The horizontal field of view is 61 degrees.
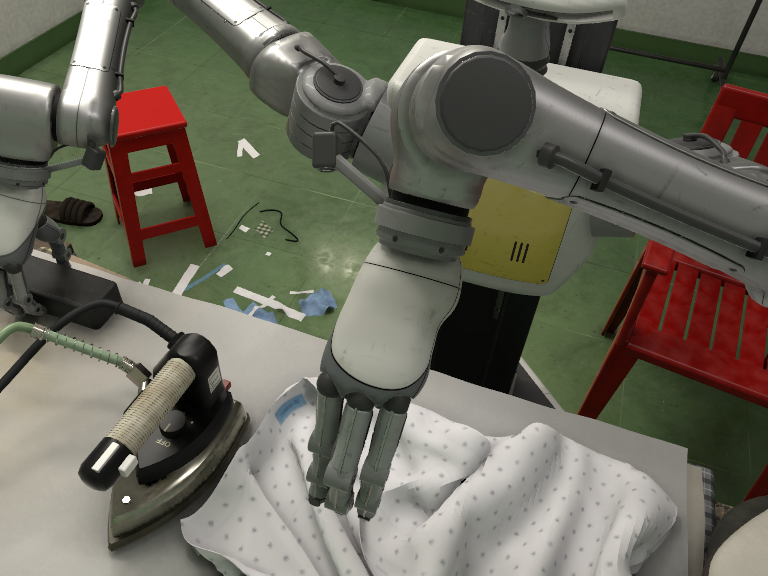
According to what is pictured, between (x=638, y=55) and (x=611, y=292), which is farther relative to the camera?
(x=638, y=55)

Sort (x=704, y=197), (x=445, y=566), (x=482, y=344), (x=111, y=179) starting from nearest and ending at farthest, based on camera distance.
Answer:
1. (x=704, y=197)
2. (x=445, y=566)
3. (x=482, y=344)
4. (x=111, y=179)

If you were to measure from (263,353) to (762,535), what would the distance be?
59.3cm

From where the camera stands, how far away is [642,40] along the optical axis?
10.928 ft

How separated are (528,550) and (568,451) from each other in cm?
14.0

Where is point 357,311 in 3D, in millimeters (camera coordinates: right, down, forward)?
(-17, 15, 414)

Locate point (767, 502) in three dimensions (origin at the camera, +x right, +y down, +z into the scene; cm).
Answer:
(42.2, 23.6, 71.8)

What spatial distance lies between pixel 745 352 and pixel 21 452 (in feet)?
4.540

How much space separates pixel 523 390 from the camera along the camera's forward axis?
150.7cm

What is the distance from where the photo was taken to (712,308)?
4.972ft

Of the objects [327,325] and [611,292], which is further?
[611,292]

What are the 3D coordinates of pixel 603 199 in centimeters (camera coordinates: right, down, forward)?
(11.6, -4.7, 34.5)

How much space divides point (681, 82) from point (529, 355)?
6.611ft

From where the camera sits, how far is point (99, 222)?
2.217m

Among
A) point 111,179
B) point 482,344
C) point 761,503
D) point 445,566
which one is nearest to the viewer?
point 445,566

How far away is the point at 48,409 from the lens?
778 mm

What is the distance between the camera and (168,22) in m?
3.313

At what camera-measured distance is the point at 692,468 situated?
2.542 feet

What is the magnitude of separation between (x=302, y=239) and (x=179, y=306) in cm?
132.5

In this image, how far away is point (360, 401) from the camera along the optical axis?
0.402 meters

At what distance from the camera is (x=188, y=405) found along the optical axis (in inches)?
28.43

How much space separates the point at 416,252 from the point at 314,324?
1.566 metres

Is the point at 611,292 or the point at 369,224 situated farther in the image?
the point at 369,224
